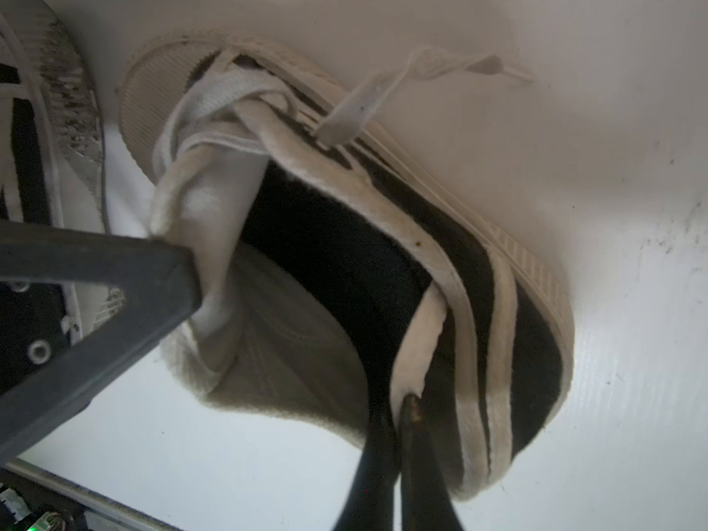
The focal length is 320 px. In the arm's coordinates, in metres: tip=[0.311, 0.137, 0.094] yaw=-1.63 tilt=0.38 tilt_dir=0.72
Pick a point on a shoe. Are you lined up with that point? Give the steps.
Shoe: pixel (15, 159)
Going straight down, the gripper lands at: (434, 305)
Offset right in the image ≈ -0.239 m
Offset up in the image ≈ 0.072 m
Image right, in the arm's axes = (cos(yaw), sin(yaw)) = (cos(-1.63), sin(-1.63)) = (-0.059, -0.998)
Image up, in the arm's axes = (-sin(yaw), cos(yaw)) = (0.998, -0.059)
Move = offset right × image right + offset up × image up = -0.239 × (-0.059, -0.998) + 0.072 × (0.998, -0.059) = (0.086, 0.234) m
Target = tip + move = (0.311, 0.137) + (0.086, 0.234) = (0.397, 0.371) m
Distance to move = √(0.086² + 0.234²) = 0.249 m
Lined up (within 0.02 m)? 0.249 ≥ 0.02, so no
